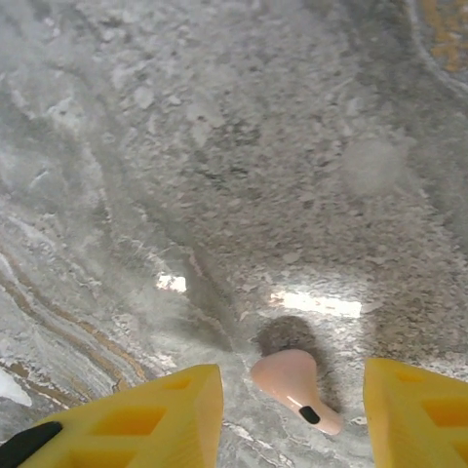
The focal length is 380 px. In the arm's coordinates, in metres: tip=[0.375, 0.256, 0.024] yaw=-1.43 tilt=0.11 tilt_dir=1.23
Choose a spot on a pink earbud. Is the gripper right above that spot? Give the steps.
Pink earbud: pixel (287, 375)
Going straight down, the gripper lands at: (292, 378)
Error right in the image ≈ -0.001 m
Error up in the image ≈ 0.000 m
Image right, in the arm's axes = (cos(yaw), sin(yaw)) = (cos(-1.43), sin(-1.43)) = (0.140, -0.990)
Image up, in the arm's axes = (-sin(yaw), cos(yaw)) = (0.990, 0.140)
Move = error right * image right + error up * image up = -0.001 * (0.140, -0.990) + 0.000 * (0.990, 0.140) = (0.000, 0.001) m
Goal = tip + move = (0.375, 0.256) + (0.000, 0.001) = (0.375, 0.257) m
Distance to move = sqrt(0.000^2 + 0.001^2) = 0.001 m
Lined up (within 0.02 m)? 0.001 < 0.02, so yes
